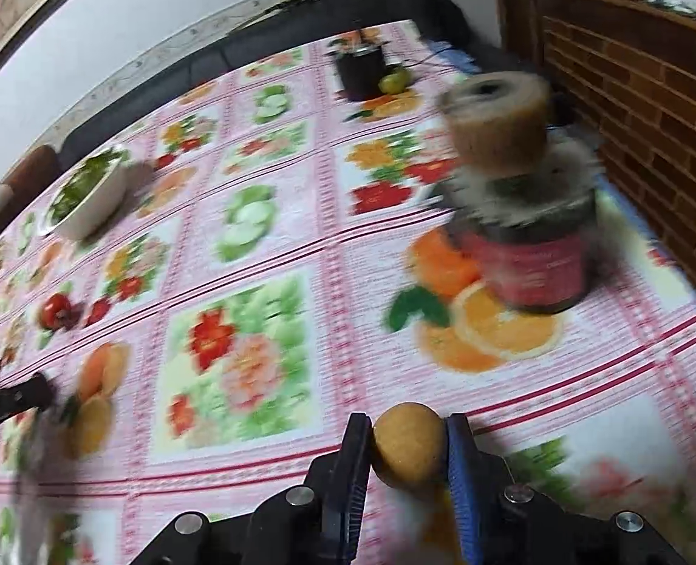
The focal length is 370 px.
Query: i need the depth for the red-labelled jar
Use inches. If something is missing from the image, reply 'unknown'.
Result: 4.6 in
